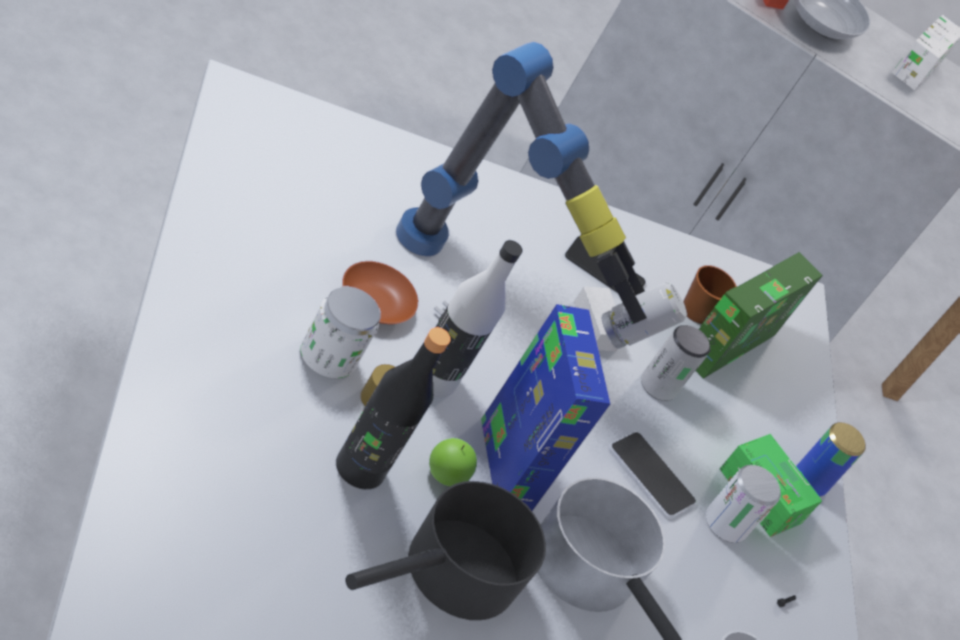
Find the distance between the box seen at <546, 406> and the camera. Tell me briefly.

Maybe 8.3 ft.

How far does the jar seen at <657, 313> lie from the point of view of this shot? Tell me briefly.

8.8 ft.

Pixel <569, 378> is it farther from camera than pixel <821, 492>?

No.

